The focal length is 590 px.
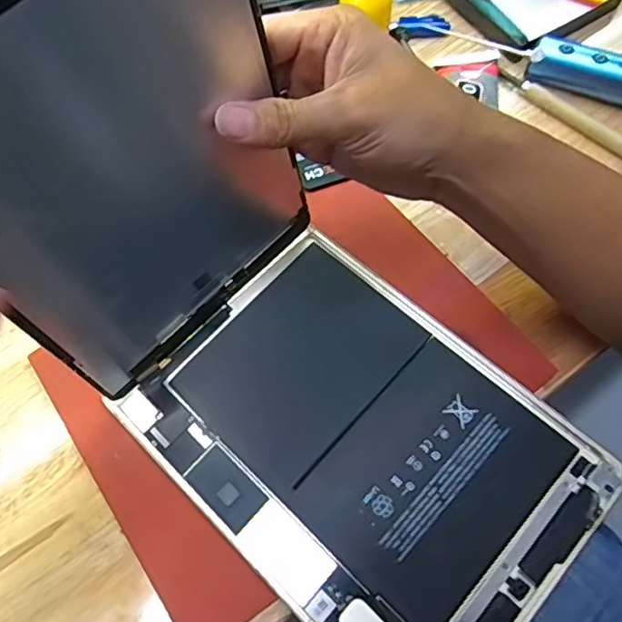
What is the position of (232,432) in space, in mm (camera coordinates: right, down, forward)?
(-46, 69, 336)

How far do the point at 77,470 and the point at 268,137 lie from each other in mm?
218

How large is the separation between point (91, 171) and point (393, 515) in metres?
0.226

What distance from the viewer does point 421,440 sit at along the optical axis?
1.088ft

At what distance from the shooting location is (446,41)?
0.450m

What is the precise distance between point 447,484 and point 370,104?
19.8 cm

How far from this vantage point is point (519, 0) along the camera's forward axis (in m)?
0.487

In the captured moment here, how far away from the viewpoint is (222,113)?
9.91 inches

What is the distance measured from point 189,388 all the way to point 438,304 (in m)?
0.161

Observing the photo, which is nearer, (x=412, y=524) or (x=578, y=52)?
(x=412, y=524)

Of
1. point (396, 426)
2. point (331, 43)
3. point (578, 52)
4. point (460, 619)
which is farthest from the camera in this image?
point (578, 52)

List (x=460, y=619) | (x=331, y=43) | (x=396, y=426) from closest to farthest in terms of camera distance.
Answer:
(x=331, y=43)
(x=460, y=619)
(x=396, y=426)

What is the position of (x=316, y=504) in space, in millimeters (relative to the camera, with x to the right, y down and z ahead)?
(2, 102, 319)

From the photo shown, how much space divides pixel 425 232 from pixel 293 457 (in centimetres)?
16.6

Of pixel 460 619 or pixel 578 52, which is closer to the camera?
pixel 460 619

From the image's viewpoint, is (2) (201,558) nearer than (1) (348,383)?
Yes

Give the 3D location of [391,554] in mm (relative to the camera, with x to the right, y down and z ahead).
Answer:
(39, 121, 309)

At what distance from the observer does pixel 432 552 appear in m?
0.310

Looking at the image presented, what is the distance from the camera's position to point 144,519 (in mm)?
315

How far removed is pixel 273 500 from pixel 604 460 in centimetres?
17.2

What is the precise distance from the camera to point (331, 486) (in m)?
0.323

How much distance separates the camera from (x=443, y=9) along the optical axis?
0.464 metres

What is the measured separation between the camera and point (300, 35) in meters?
0.258
